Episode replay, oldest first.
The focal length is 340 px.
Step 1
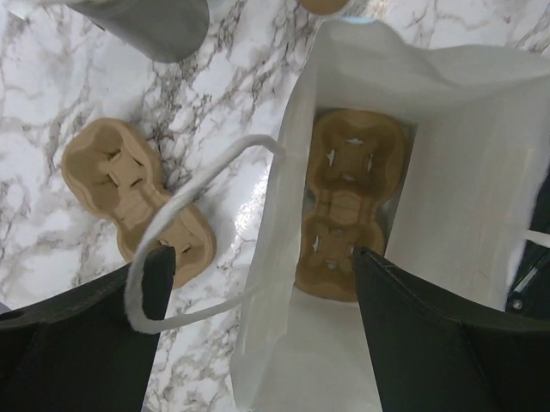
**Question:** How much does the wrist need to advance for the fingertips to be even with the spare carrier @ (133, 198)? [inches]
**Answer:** 7.1 inches.

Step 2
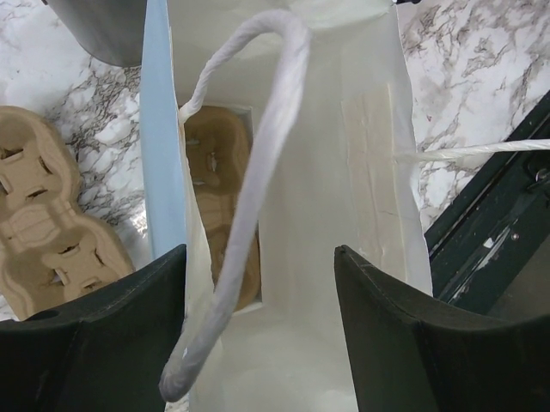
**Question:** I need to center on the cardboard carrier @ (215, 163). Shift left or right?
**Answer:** Left.

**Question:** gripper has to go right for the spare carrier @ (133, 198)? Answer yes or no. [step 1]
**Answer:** No.

